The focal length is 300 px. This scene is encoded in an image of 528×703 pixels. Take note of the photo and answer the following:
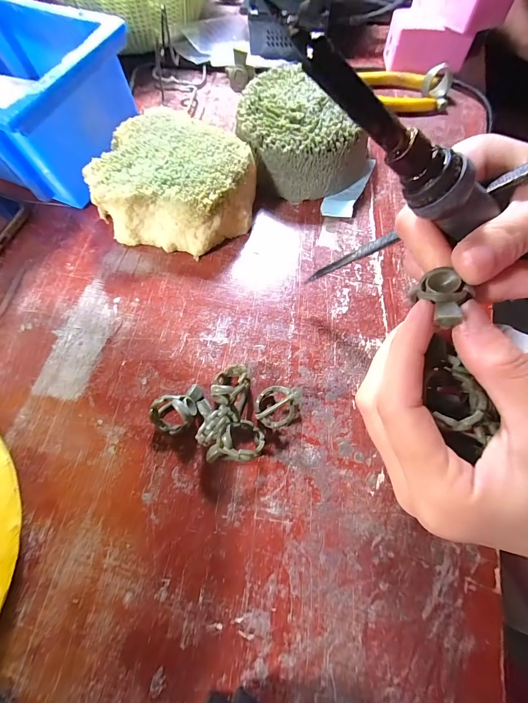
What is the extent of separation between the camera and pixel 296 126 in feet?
0.716

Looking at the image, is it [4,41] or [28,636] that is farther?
[4,41]

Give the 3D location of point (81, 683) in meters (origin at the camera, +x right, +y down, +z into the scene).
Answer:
(-0.087, 0.158, 0.143)

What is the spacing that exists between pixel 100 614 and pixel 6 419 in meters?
0.128

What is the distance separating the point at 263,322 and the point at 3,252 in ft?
0.725

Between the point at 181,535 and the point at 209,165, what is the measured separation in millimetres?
236

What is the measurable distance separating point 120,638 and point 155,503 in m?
0.060

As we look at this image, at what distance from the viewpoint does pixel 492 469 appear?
10.3 cm

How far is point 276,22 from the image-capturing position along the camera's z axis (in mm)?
290

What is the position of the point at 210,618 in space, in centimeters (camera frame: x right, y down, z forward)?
(-2.7, 13.3, 15.0)

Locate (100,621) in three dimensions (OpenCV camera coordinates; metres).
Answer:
(-0.082, 0.136, 0.151)

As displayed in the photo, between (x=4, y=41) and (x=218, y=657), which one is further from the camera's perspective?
(x=4, y=41)

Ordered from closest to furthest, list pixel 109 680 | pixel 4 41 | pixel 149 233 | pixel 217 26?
pixel 109 680 → pixel 149 233 → pixel 4 41 → pixel 217 26

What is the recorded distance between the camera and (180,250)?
23.2 centimetres

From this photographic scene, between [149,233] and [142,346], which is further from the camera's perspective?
[149,233]

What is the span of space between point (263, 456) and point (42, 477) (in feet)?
0.434

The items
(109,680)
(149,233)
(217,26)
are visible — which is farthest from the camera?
(217,26)

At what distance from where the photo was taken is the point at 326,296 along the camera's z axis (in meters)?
0.215

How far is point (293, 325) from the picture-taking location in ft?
0.683

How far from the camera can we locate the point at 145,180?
207 mm

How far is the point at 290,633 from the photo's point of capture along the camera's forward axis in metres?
0.146

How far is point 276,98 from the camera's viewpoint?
0.227 m

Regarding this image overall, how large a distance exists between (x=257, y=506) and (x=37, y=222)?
284 millimetres
